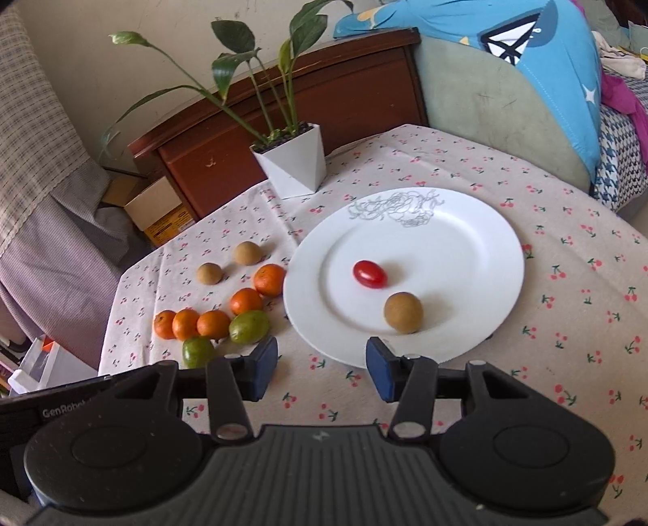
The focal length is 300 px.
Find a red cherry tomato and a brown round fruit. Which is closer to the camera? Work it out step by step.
Red cherry tomato: at (368, 274), depth ≈ 23.2 cm
Brown round fruit: at (403, 311), depth ≈ 18.9 cm
Comparison: 18.9 < 23.2
Closer to the camera: brown round fruit
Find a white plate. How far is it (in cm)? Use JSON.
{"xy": [465, 225], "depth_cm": 24.8}
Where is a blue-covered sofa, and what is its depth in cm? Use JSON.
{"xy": [526, 80], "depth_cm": 24.2}
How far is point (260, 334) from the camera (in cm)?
23.8
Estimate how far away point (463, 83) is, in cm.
35.2
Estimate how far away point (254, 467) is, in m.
0.04
